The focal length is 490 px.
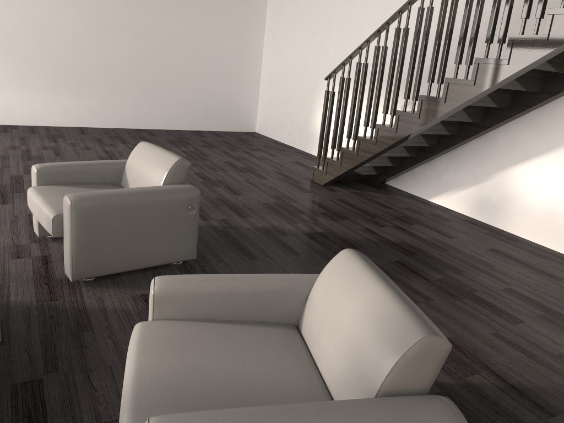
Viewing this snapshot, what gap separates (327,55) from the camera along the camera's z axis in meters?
7.52

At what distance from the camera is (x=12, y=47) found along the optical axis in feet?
24.6

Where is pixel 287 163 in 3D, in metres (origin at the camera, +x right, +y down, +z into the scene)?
(0.08, -0.43, 7.08)

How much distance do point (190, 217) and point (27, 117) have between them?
595 centimetres

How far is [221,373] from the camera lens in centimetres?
156

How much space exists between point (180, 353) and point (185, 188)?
1.67 meters

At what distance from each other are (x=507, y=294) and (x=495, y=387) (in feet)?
3.96

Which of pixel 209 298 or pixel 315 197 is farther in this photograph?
pixel 315 197

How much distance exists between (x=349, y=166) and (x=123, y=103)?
478cm

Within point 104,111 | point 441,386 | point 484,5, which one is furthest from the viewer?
point 104,111

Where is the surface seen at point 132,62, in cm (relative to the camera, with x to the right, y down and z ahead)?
(-256, -223, 837)

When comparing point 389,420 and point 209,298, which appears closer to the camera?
point 389,420

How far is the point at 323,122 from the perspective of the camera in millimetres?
5931

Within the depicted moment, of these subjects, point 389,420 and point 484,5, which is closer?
point 389,420

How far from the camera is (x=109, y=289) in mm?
2876

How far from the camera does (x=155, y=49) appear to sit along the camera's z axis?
849 centimetres

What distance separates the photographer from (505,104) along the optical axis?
4.62 m

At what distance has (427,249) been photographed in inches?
162

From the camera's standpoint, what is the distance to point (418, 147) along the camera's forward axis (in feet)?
18.9

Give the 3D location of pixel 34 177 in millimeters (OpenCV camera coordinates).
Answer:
(-1688, -102, 3336)

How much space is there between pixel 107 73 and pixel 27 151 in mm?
2587

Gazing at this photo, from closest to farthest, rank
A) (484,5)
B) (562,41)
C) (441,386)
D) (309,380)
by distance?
(309,380), (441,386), (562,41), (484,5)

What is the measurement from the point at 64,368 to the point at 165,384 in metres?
0.92
